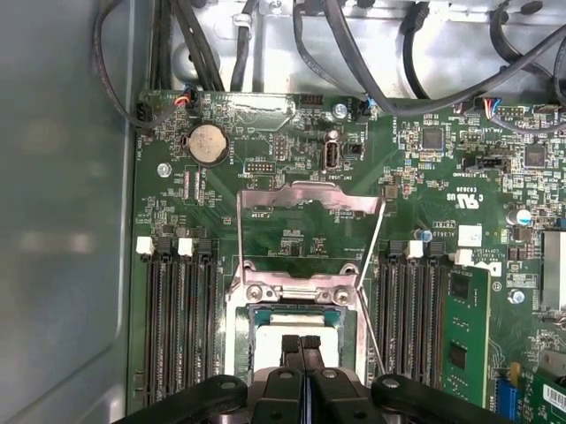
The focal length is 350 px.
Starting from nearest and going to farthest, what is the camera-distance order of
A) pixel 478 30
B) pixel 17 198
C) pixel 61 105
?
pixel 17 198 < pixel 61 105 < pixel 478 30

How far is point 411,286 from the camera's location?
0.188 meters

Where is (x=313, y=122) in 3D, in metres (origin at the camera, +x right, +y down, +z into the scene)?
(0.018, -0.051, 0.192)

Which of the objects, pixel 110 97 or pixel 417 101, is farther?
pixel 417 101

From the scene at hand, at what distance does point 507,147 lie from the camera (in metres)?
0.193

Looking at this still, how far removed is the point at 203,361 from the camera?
18.7 cm

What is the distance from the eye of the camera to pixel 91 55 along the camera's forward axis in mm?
148

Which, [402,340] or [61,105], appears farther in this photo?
[402,340]

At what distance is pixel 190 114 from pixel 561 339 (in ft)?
0.777

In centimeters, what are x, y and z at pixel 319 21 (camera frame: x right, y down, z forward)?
(2.3, -11.5, 20.6)

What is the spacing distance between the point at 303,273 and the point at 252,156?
6.9 centimetres

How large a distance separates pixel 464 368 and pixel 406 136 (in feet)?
0.399

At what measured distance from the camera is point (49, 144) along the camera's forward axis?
0.403 ft

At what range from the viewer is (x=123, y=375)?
0.187 metres

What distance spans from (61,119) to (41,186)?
0.028m

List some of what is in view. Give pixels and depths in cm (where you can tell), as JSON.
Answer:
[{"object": "cover", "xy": [309, 199]}, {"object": "green board", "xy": [266, 132], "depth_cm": 19.1}]

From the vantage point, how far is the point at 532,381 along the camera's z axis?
170 millimetres

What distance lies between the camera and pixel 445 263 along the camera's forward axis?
0.601 feet
